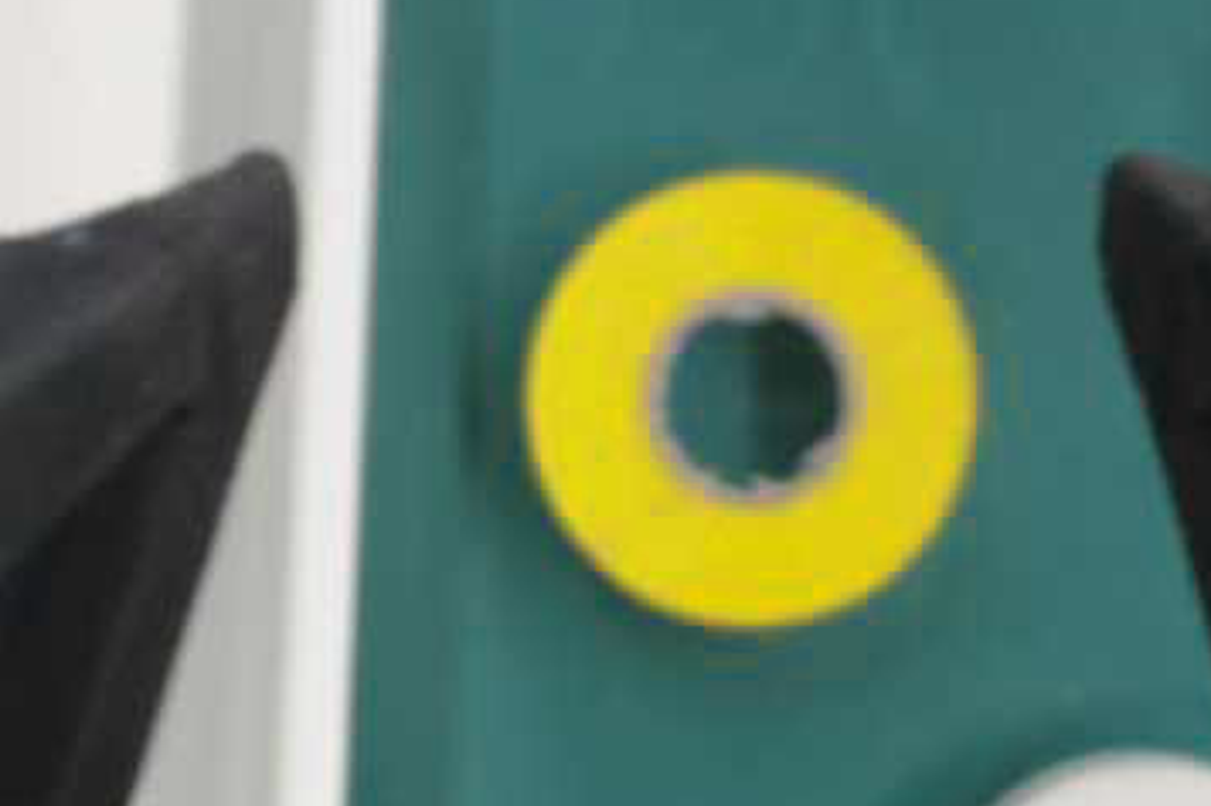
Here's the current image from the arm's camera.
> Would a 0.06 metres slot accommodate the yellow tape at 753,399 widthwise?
Nope.
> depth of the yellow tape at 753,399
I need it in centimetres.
Approx. 38.3 centimetres.
